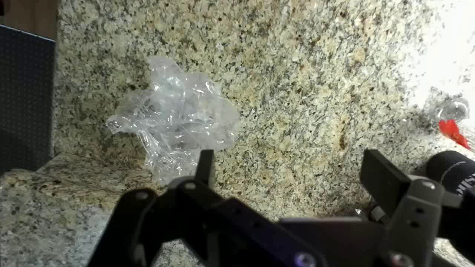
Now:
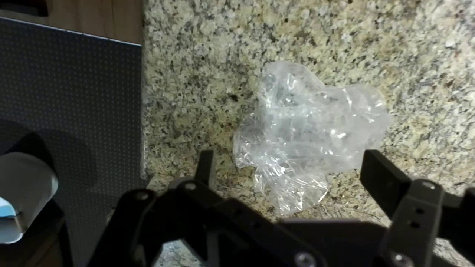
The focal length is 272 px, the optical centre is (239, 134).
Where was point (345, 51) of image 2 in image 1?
[219, 57]
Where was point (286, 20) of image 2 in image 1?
[172, 28]
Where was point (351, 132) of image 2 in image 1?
[225, 122]
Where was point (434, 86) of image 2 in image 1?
[288, 92]
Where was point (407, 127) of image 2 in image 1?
[272, 123]
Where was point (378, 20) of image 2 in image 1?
[242, 35]
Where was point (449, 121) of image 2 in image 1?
[303, 120]
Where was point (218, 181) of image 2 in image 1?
[120, 163]
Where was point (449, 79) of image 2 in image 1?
[299, 87]
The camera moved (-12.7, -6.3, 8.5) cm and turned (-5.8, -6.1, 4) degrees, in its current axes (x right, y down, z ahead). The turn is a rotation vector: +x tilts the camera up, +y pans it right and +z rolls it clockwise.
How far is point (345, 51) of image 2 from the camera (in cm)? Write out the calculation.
Match in image 1: (219, 57)
Lens distortion: small
Without the rotation = (219, 57) rotated by (5.8, 6.1, -4) degrees = (241, 27)
Shift in x = 241 - 345 = -104 px
Pixels from centre = 241 - 239 = 2 px
Depth = (focal length × move right - pixels from centre × move ahead) / shift = (272 × (-12.7) - 2 × 8.5) / (-104) = (-3454.4 - 17) / (-104) = -3471.4 / (-104) = 33.4 cm
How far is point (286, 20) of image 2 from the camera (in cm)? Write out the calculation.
Match in image 1: (172, 28)
Lens distortion: small
Without the rotation = (172, 28) rotated by (5.8, 6.1, -4) degrees = (191, 2)
Shift in x = 191 - 286 = -95 px
Pixels from centre = 191 - 239 = -48 px
Depth = (focal length × move right - pixels from centre × move ahead) / shift = (272 × (-12.7) - (-48) × 8.5) / (-95) = (-3454.4 - (-408)) / (-95) = -3046.4 / (-95) = 32.1 cm
